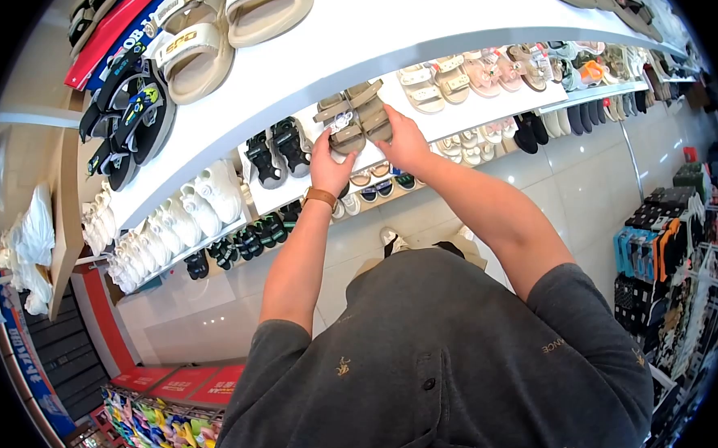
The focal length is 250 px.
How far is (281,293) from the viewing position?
360 mm

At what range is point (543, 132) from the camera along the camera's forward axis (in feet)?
3.10

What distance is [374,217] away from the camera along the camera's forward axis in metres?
1.54

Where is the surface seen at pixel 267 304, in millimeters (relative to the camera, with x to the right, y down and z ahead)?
(-142, 125, 352)

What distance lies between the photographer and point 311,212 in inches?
17.52

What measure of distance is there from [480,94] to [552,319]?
1.836 feet

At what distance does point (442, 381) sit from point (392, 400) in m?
0.05

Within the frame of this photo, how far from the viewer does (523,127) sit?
95.8cm

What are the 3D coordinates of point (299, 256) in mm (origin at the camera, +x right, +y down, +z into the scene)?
(-96, 53, 392)

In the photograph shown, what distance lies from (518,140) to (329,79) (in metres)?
1.22

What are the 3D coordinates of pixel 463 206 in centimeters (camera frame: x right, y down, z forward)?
(15.3, -2.6, 34.5)

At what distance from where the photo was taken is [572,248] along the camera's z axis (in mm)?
1348

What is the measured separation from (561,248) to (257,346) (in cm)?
39.3

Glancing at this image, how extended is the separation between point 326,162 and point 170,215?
507 mm

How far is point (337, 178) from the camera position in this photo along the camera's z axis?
1.589 ft

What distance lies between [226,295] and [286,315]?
1.69 m

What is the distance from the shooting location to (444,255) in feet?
1.34

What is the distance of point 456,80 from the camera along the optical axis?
483 mm
